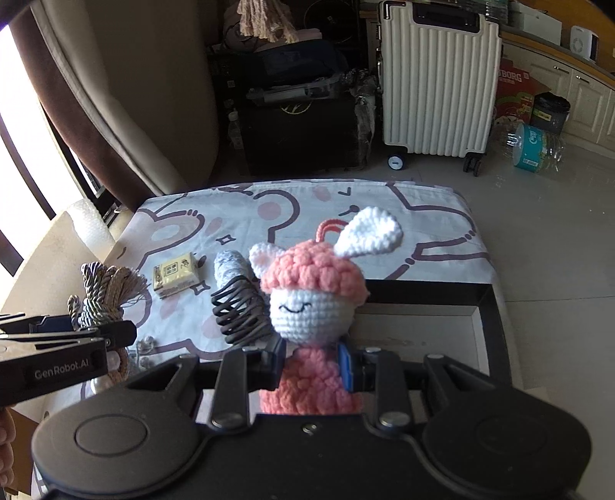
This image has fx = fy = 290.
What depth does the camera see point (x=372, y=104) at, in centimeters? 72.5 cm.
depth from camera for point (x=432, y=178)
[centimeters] 80.7 cm.
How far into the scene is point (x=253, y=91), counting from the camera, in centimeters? 75.0 cm.
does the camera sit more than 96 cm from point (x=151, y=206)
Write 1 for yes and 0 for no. 0
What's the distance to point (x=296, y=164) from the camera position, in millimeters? 819 mm.
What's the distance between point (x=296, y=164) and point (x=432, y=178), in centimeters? 42.2 cm.
